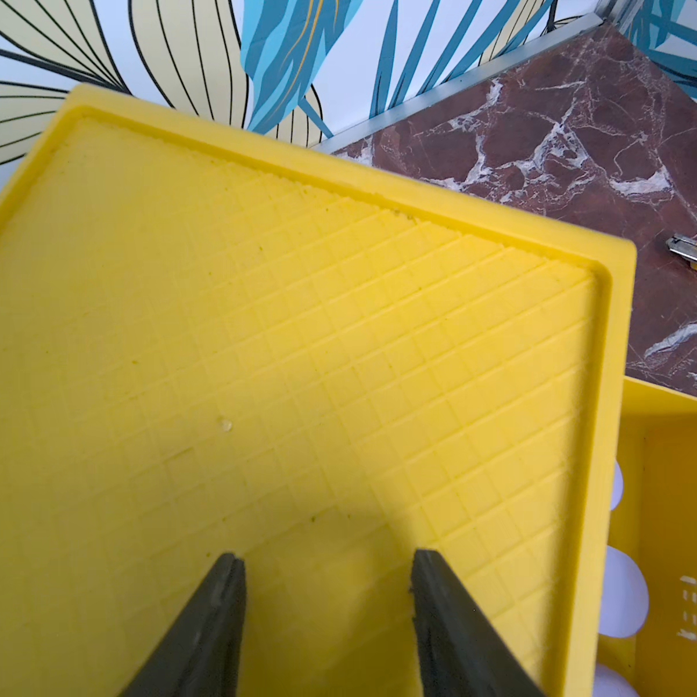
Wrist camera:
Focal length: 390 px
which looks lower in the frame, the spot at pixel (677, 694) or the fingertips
the spot at pixel (677, 694)

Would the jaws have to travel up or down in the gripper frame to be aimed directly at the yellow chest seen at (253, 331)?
up

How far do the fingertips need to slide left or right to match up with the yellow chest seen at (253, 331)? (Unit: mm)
23 millimetres to the left

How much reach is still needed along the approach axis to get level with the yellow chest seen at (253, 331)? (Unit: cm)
~4.6 centimetres

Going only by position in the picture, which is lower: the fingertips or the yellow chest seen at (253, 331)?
the fingertips

